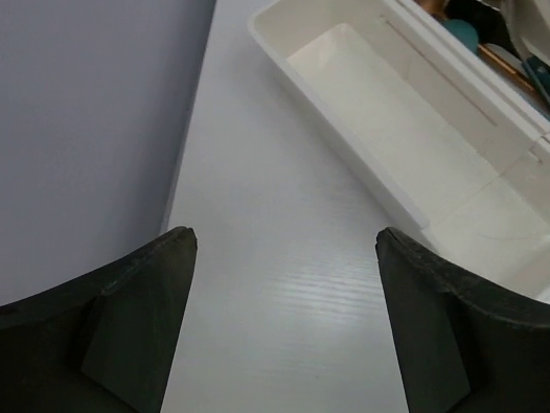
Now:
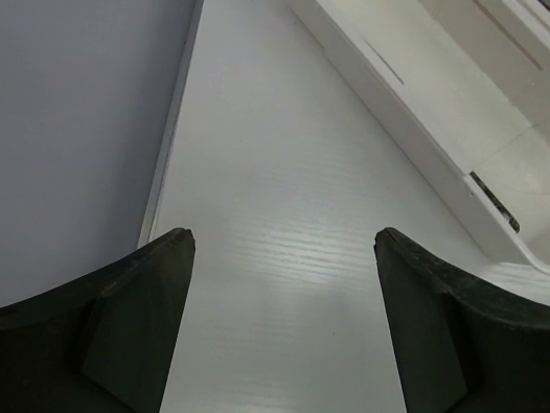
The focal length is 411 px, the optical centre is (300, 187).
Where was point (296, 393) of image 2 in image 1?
out of view
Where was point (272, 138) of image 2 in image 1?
[260, 196]
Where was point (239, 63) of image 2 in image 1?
[231, 129]
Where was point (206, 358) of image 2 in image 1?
[200, 402]
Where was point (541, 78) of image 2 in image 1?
[497, 133]
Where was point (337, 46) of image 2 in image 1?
[312, 112]
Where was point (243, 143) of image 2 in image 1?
[234, 201]
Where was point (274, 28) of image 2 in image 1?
[262, 97]
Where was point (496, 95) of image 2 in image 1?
[464, 147]
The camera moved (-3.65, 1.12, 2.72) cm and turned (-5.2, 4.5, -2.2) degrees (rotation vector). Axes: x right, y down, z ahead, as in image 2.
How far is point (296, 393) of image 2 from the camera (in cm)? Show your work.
Match in image 1: out of view, so can't triangulate
Depth by eye: about 25.3 cm
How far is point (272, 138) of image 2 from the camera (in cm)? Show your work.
Match in image 1: (260, 196)
Lens distortion: small
Without the rotation = (260, 196) rotated by (5.2, -4.5, 2.2) degrees = (227, 156)
Parallax in x = 227 - 272 = -45 px
Pixels from centre = 227 - 300 = -73 px
Depth = (focal length * move right - pixels from centre * move ahead) / parallax = (411 * (-3.65) - (-73) * 2.72) / (-45) = (-1500.15 - (-198.56)) / (-45) = -1301.59 / (-45) = 28.9 cm
